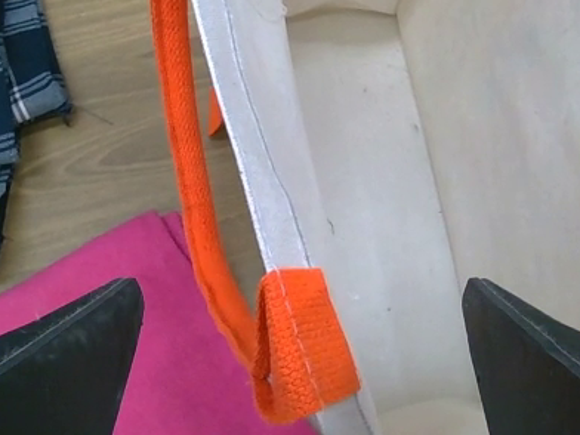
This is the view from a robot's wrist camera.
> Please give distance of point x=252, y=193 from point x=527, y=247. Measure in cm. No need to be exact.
21 centimeters.
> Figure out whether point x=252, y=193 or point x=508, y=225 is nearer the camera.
Point x=252, y=193.
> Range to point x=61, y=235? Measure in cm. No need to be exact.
40 centimeters.
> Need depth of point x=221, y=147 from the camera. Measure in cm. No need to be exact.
43 centimeters.
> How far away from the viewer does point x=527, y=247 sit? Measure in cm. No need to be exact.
32 centimeters.
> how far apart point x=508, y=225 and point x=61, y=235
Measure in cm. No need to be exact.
29 centimeters.
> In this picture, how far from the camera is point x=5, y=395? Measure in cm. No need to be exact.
9 centimeters.
